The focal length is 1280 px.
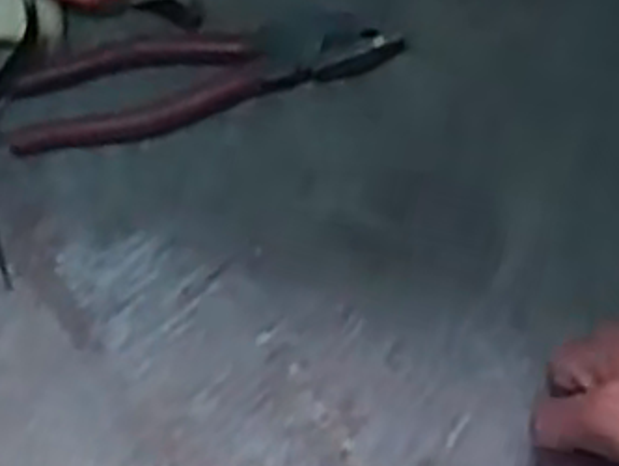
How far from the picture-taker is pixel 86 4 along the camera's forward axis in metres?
0.64

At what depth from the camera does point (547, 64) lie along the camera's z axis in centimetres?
63.8

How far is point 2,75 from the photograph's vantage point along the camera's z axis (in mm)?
636

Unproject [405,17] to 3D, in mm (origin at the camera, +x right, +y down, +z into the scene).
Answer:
(48, -107, 647)

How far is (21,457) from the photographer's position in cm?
58.0

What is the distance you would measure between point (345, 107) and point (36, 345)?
18.9 cm

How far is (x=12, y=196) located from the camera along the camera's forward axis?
2.034ft

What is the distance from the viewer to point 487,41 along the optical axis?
64.3 centimetres

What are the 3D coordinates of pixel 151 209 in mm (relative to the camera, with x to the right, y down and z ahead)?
(-76, -11, 620)

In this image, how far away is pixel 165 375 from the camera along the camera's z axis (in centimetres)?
59.3

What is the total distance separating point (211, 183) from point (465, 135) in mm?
124

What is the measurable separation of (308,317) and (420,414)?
0.226 ft

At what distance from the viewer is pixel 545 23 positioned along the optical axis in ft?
2.13

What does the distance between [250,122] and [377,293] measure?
0.349ft

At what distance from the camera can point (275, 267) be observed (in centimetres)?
60.8

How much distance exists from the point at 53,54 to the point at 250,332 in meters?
0.17

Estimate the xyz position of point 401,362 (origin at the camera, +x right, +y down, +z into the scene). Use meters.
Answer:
(0.043, 0.060, 0.594)

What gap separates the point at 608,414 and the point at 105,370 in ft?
0.76
